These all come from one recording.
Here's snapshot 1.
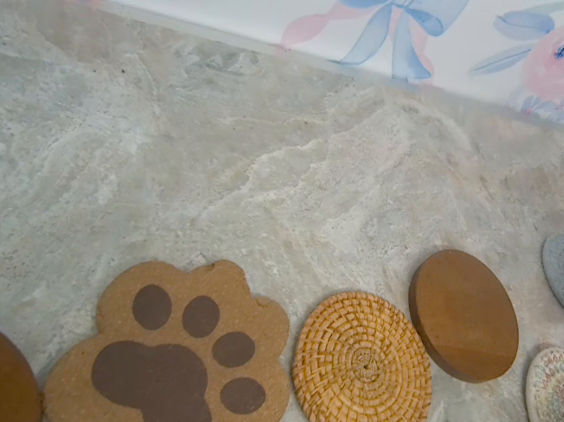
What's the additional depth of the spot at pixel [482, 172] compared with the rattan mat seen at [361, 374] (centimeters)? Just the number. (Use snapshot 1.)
16.9

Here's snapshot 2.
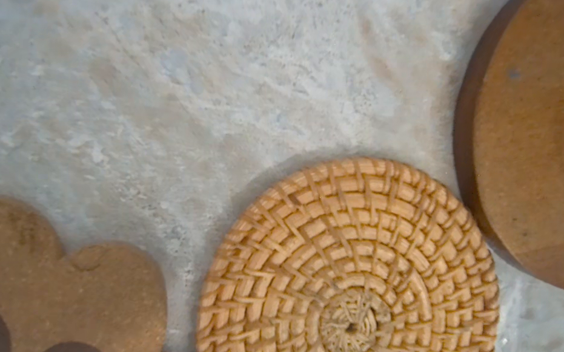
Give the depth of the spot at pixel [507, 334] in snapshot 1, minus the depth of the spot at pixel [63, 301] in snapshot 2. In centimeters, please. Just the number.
22.4

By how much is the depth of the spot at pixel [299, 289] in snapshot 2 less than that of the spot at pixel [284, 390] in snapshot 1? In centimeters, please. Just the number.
13.6

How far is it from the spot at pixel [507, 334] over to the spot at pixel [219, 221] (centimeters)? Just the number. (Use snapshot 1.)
24.9

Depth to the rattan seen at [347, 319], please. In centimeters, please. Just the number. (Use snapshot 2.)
13.5

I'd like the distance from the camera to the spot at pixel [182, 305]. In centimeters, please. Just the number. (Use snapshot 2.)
12.7

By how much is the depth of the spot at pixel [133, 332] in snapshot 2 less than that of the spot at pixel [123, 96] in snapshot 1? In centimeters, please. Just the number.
22.5

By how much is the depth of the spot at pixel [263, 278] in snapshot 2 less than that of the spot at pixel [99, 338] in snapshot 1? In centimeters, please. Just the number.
12.5

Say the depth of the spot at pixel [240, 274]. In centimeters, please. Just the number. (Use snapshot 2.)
12.4

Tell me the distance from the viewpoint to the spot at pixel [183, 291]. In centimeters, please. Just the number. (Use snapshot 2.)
12.7

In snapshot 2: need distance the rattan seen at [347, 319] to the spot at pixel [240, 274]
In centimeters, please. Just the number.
3.9

